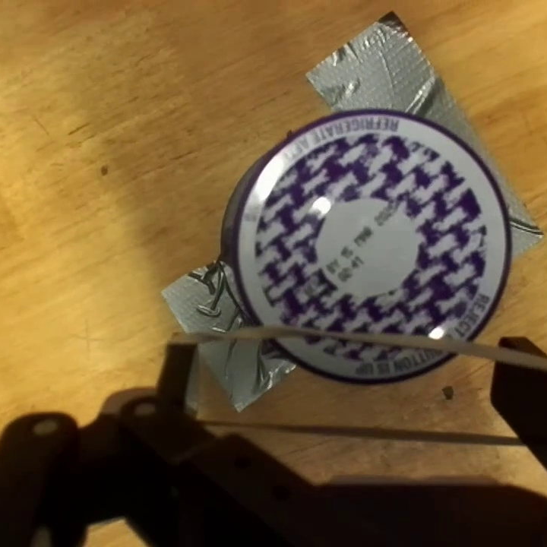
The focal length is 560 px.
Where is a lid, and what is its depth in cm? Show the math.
Pixel: (370, 245)
Endpoints: (239, 212), (509, 231)
Apparent size = √((509 − 239)² + (231 − 212)²) = 271 px
Actual size ≈ 6.4 cm
Distance from the camera = focal length × actual size ÷ apparent size = 560 × 6.4 ÷ 271 = 13.2 cm
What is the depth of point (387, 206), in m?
0.135
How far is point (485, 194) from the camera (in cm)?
13.1
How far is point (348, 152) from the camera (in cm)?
13.4
